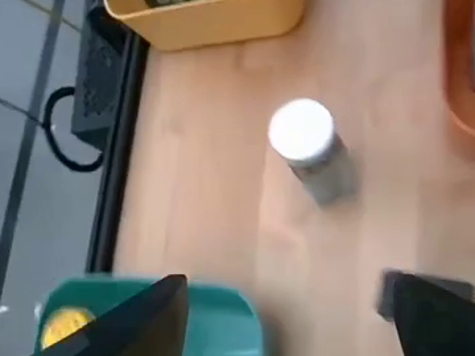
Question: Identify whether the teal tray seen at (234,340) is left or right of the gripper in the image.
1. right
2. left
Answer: 2

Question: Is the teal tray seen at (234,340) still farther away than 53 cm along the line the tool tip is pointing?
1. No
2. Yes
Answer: 1

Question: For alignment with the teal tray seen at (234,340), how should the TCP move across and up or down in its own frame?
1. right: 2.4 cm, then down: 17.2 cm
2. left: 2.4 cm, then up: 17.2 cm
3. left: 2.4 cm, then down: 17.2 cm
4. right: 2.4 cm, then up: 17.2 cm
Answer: 3

